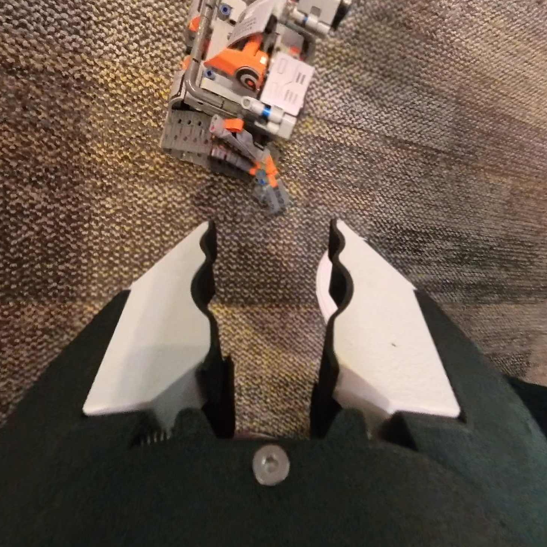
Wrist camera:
From the camera's viewpoint, the farther of the spot at pixel (341, 119) and the spot at pixel (127, 328) is the spot at pixel (341, 119).
The spot at pixel (349, 243) has a depth from the camera of eleven centimetres.
The distance separating the spot at pixel (127, 328) and the spot at pixel (68, 402) is roughly two centimetres.
Out of the spot at pixel (472, 69) and the spot at pixel (391, 384), the one further from the camera is the spot at pixel (472, 69).
Relative to the camera, the spot at pixel (304, 260) sits at a depth of forty-three centimetres.
The scene depth at the spot at pixel (68, 402) is six centimetres.
